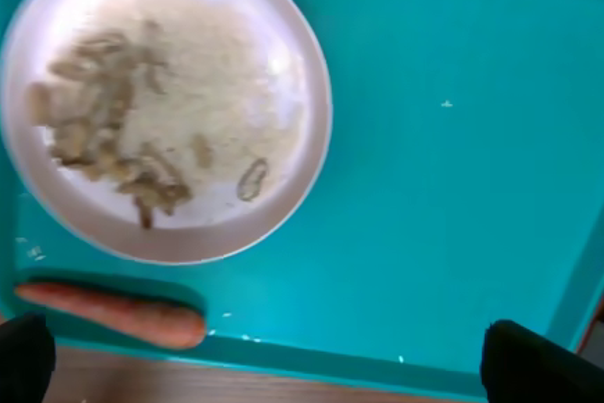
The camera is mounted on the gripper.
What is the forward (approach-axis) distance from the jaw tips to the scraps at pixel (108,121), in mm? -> 180 mm in the pointing direction.
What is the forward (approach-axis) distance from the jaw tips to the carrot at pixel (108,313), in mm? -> 155 mm in the pointing direction.
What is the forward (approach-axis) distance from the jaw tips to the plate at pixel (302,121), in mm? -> 190 mm in the pointing direction.
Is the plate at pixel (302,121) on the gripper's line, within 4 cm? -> yep
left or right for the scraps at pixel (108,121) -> The answer is left.
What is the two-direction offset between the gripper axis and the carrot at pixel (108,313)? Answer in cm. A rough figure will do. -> It's 11 cm to the left and 14 cm down in the gripper's frame.
